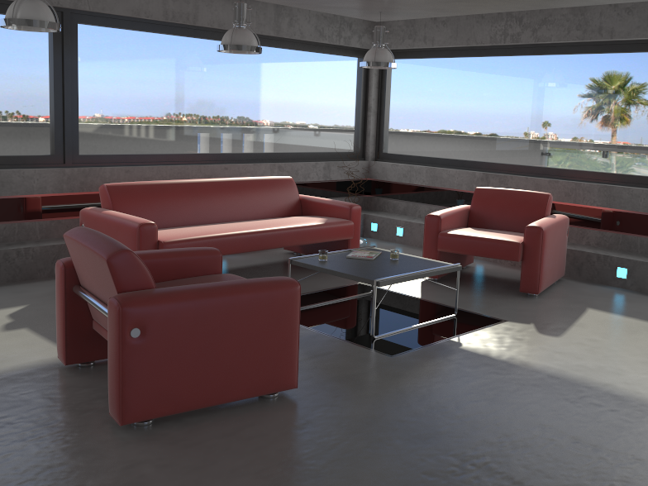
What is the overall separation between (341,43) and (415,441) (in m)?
6.66

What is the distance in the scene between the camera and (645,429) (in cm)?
388

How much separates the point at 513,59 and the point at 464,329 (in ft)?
13.6

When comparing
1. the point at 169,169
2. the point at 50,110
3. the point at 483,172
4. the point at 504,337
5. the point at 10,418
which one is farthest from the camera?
the point at 483,172

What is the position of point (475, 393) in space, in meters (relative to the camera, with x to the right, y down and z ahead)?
(0.89, 0.88, 4.30)

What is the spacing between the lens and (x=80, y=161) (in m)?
7.24

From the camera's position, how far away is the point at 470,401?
4186mm

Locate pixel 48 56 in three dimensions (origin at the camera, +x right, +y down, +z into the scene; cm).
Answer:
(-259, -175, 692)

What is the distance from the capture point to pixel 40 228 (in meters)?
6.98

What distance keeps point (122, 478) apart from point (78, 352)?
1.43 meters

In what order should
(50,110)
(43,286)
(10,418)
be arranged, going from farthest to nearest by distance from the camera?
(50,110)
(43,286)
(10,418)

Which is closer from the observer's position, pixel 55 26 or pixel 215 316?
pixel 215 316

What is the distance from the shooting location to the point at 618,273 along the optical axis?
720 centimetres

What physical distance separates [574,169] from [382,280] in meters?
3.78

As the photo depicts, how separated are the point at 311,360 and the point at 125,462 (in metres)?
1.65

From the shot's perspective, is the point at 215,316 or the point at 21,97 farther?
the point at 21,97

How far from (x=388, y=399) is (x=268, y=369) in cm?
71

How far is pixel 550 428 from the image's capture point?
385 centimetres

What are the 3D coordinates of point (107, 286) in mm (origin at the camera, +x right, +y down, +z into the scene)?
(-1123, 224, 3841)

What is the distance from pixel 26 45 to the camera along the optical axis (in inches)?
266

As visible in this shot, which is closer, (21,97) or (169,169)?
(21,97)

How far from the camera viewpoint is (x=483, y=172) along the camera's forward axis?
344 inches

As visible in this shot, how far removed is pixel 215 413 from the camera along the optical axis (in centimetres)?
391
